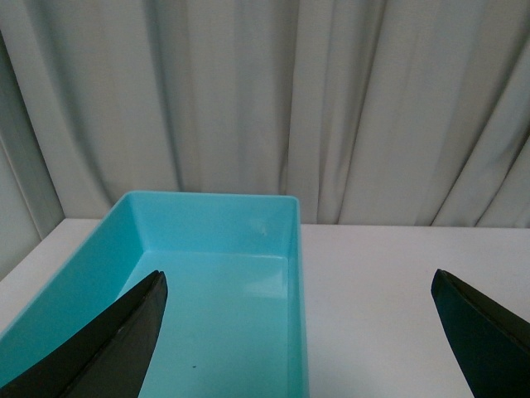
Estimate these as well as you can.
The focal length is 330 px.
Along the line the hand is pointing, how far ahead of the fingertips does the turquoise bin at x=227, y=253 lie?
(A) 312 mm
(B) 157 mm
A
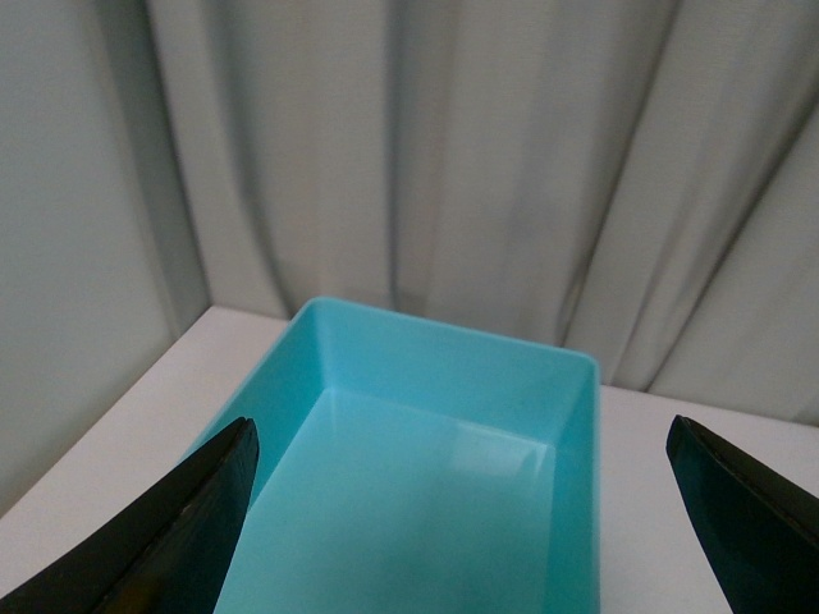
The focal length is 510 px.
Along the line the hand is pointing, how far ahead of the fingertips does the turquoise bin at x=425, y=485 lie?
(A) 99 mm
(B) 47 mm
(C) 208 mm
C
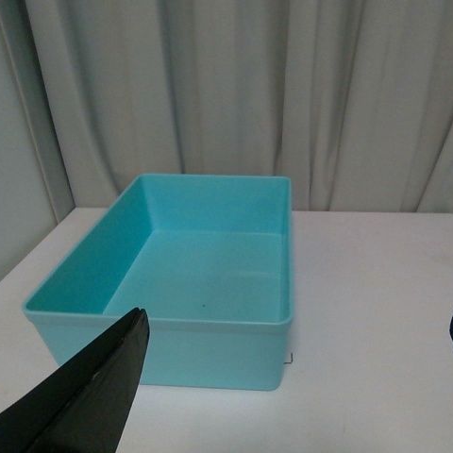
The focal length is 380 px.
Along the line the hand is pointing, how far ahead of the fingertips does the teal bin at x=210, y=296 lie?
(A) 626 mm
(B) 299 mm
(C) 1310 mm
B
